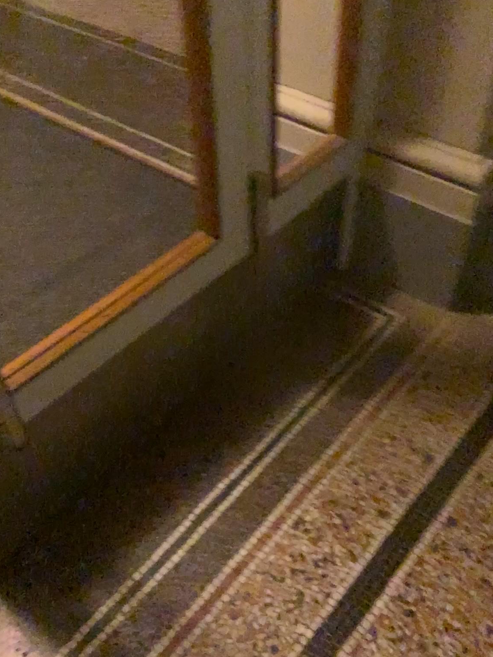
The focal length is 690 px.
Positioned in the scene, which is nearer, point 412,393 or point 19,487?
point 19,487

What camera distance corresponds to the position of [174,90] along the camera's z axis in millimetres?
2788

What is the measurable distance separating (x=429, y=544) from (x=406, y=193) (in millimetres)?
853

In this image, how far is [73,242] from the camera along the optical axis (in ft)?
6.89

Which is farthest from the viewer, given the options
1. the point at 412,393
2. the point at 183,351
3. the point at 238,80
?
the point at 412,393

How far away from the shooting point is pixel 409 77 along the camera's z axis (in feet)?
5.28

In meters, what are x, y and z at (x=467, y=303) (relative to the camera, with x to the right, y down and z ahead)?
(0.59, -0.07, 1.85)

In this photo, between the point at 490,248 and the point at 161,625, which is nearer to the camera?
the point at 161,625

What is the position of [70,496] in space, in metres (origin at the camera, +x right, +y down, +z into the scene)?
(-0.38, 0.36, 1.46)

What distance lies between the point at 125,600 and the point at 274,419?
527 mm

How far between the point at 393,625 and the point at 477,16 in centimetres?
122

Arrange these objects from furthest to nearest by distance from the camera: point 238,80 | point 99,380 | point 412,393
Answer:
point 412,393
point 99,380
point 238,80

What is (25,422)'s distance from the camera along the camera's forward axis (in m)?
1.21

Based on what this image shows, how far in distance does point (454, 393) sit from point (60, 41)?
2.47 metres

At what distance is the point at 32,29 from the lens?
3224 mm

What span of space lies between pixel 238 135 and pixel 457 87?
56 centimetres

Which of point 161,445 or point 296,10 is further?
point 296,10

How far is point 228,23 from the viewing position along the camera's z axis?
3.76 feet

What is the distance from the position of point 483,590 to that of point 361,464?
0.35 m

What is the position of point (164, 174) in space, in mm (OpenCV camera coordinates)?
(-281, -528, 2342)

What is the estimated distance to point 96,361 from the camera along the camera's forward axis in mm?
1296

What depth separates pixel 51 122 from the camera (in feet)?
8.60

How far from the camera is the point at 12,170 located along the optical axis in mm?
2394
